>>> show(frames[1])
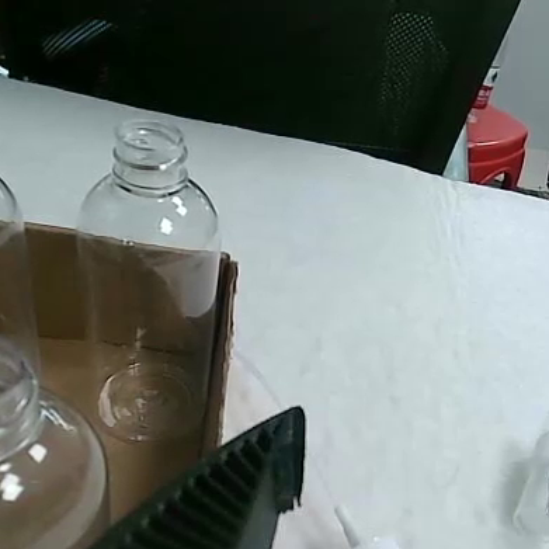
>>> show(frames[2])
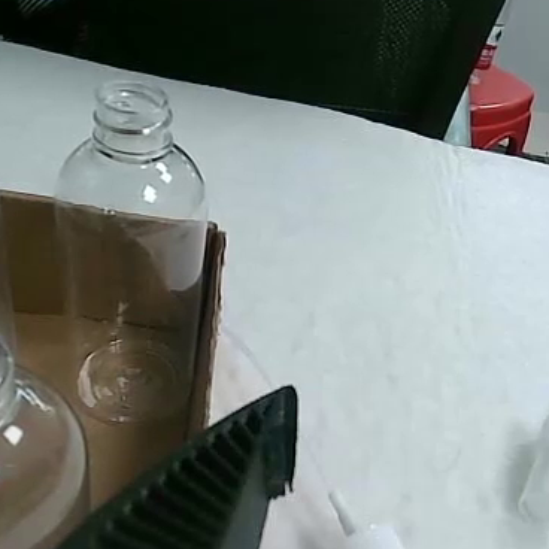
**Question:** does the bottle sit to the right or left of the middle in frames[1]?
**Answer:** left

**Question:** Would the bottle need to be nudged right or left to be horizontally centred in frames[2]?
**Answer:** right

